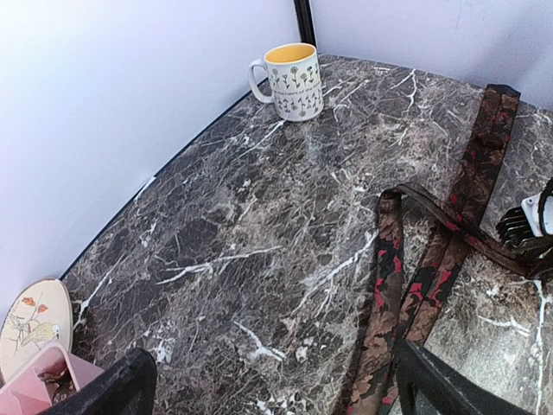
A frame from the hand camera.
Prompt: Is the point at (208, 56) farther from the camera than the point at (448, 378)?
A: Yes
B: No
Response: A

Prompt: Is the point at (236, 198) farther from the camera than the point at (42, 391)?
A: No
B: Yes
Response: B

Prompt: Is the point at (340, 263) farther from the camera than the point at (255, 160)?
A: No
B: Yes
Response: A

Prompt: How far is the point at (336, 99) from where the picture was taken?
A: 0.530 metres
B: 0.868 metres
Response: A

Prompt: Estimate the distance that separates the point at (42, 391) and the point at (255, 160).
A: 0.043 metres
B: 0.439 metres
C: 0.203 metres
D: 0.094 metres
Response: B

Prompt: What's the length of the vector from the point at (448, 378) to the point at (236, 198)?
A: 1.199 metres
B: 0.381 metres
C: 0.676 metres
D: 2.127 metres
Response: B

Prompt: Any idea how far the point at (340, 263) is from the point at (208, 56)?
A: 0.463 metres
B: 0.238 metres
Response: A

